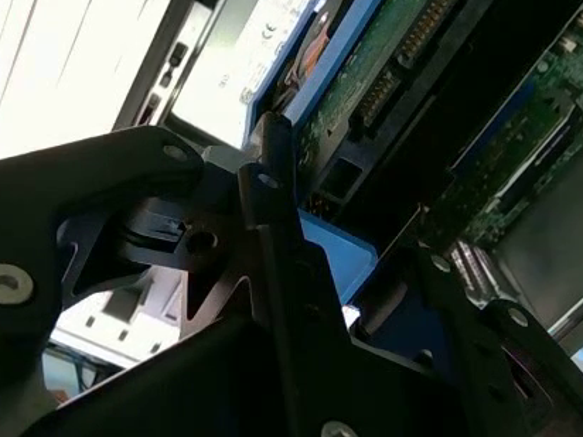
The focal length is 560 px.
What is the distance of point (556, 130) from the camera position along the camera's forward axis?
414 mm

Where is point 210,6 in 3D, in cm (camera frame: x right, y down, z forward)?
(-4.3, -11.2, 29.2)

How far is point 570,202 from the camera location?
48.1 centimetres

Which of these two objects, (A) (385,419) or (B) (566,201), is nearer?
(A) (385,419)

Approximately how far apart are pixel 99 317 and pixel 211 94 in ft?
1.278

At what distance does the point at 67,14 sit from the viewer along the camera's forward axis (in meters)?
0.453

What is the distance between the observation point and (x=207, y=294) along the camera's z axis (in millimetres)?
111

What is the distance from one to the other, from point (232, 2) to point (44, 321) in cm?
26.4

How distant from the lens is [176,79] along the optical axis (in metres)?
0.313

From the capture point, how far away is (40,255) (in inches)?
2.97

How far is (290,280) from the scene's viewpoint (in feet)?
0.293

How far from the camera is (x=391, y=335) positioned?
0.401ft

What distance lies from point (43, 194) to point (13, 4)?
0.446 m

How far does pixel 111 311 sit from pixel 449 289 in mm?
502

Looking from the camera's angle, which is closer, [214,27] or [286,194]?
[286,194]

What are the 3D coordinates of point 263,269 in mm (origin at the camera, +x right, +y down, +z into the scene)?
(-4, 8, 90)

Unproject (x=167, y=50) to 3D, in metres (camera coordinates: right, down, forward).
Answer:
(-0.068, -0.092, 0.303)

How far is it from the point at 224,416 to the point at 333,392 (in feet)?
0.048

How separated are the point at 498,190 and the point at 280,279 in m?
0.390

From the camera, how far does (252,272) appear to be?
94mm

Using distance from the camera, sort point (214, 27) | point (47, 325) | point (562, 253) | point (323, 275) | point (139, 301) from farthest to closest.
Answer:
1. point (139, 301)
2. point (562, 253)
3. point (214, 27)
4. point (323, 275)
5. point (47, 325)

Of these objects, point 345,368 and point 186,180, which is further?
point 186,180

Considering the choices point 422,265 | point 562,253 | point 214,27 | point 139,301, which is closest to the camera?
point 422,265
